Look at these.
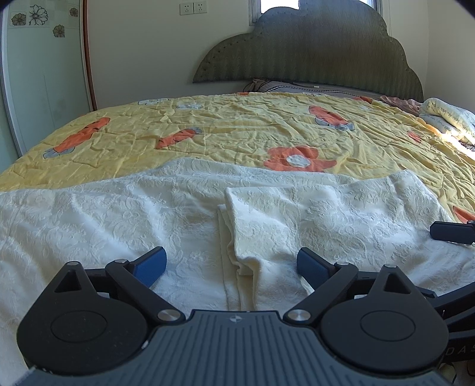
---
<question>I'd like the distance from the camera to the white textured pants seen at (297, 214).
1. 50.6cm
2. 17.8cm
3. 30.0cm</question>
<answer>2</answer>
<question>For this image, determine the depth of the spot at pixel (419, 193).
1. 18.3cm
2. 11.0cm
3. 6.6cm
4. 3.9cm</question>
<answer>1</answer>
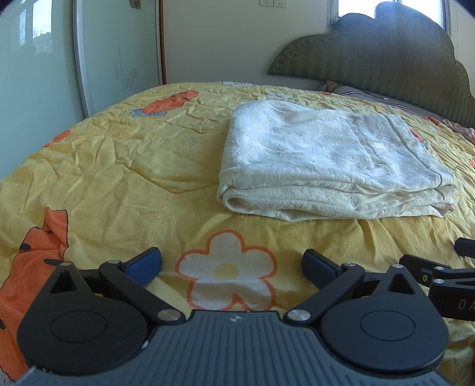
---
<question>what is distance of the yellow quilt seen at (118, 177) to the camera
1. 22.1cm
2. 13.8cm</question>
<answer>1</answer>
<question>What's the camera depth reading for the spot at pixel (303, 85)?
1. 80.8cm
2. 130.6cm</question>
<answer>2</answer>
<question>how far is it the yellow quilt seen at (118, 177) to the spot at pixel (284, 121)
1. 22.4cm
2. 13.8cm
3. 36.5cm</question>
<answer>1</answer>
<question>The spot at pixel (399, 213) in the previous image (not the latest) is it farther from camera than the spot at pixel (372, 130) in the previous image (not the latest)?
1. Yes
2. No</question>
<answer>2</answer>
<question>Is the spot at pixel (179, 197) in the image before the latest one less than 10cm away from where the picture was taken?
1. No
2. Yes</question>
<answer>1</answer>
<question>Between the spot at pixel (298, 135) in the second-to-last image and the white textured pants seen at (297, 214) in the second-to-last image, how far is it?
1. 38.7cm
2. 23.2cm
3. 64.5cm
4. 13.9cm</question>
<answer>2</answer>
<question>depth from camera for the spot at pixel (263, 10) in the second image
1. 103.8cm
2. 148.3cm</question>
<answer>1</answer>
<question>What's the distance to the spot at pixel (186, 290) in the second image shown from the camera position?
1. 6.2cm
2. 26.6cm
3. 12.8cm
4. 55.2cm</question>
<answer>3</answer>
